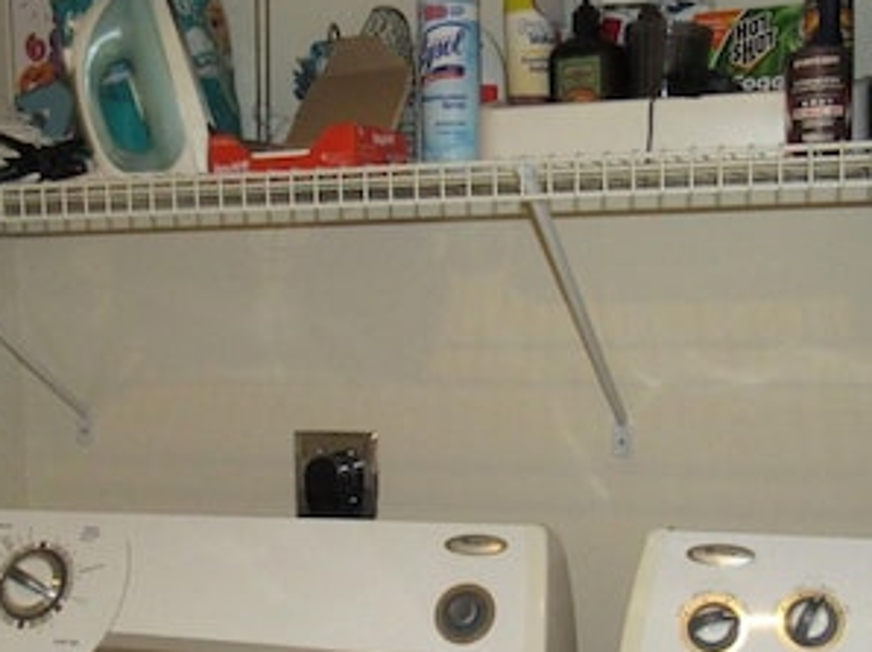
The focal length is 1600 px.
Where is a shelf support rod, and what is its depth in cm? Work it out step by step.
Location: (574, 305)
Edges: (525, 168), (627, 457)
Apparent span = √((627 − 525)² + (457 − 168)²) = 306 px
Actual span ≈ 28.5 cm
Distance = focal length × actual span / apparent span = 1600 × 28.5 / 306 = 149.0 cm
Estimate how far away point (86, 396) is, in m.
1.940
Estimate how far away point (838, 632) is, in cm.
140.7
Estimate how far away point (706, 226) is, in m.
1.693
